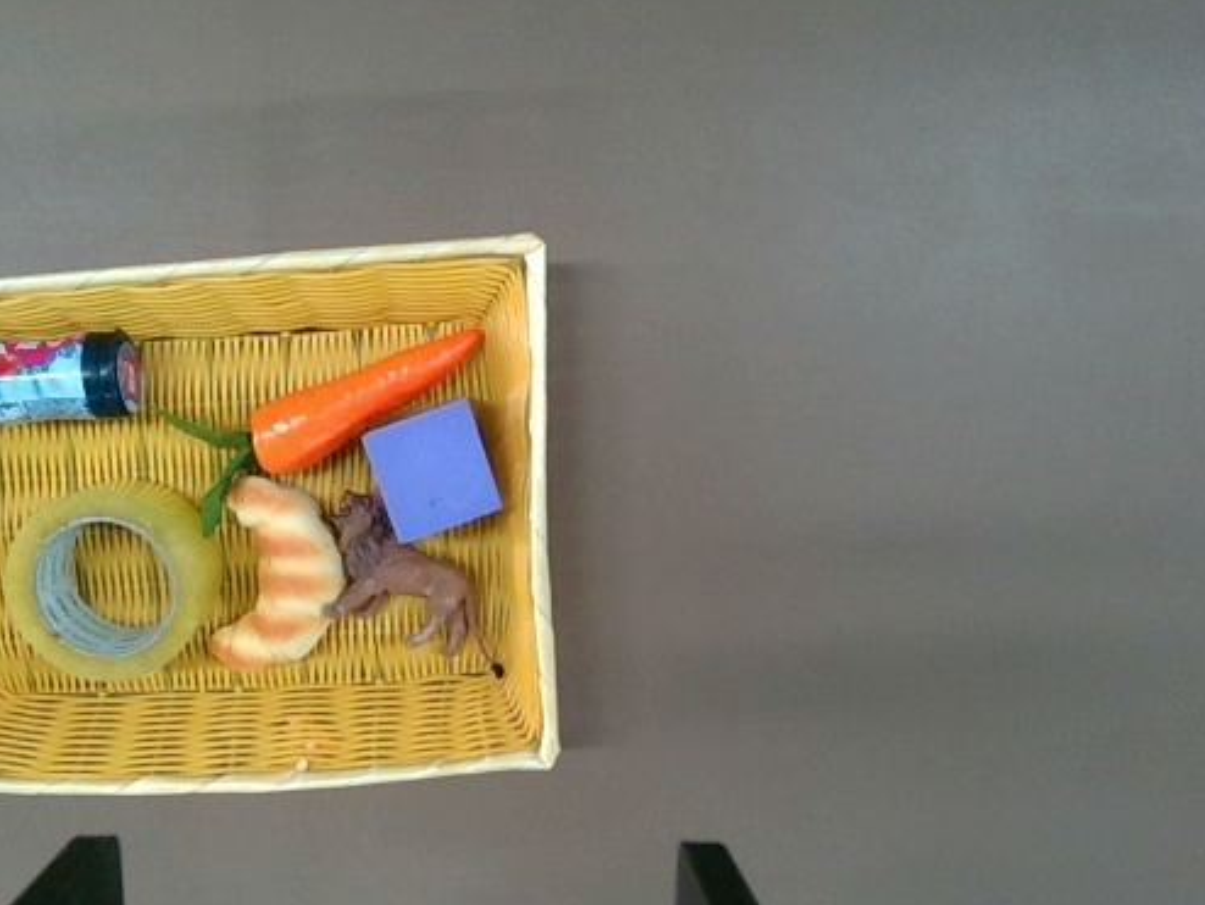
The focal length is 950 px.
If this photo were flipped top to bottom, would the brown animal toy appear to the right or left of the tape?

Right

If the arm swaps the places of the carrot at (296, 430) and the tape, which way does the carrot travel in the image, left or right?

Left

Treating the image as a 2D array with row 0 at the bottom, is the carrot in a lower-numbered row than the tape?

No

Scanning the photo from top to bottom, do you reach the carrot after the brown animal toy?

No

